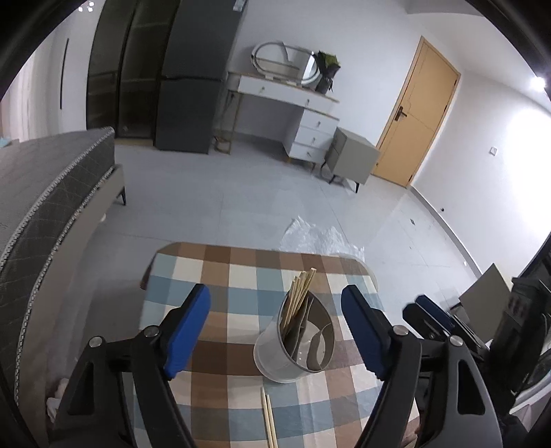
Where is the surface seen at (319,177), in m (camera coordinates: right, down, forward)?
(0.422, -0.543, 1.927)

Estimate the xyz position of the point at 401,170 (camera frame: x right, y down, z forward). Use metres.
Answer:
(1.837, -0.945, 2.583)

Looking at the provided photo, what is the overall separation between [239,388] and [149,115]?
193.6cm

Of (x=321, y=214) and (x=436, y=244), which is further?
(x=436, y=244)

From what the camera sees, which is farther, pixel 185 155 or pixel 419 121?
pixel 419 121

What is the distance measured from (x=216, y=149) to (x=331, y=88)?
4.356 feet

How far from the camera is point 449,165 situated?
2075 mm

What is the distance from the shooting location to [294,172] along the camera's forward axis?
184.9cm

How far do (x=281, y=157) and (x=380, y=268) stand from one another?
54.94 inches

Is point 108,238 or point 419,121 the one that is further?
point 419,121

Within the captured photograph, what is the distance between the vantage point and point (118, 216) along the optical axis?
90.3 centimetres

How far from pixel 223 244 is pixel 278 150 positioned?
1463 mm

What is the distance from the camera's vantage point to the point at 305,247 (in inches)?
44.33

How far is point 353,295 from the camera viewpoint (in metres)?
0.103

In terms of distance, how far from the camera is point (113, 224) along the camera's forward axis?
0.858 metres

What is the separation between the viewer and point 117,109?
1210mm

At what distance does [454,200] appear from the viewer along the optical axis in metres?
2.042
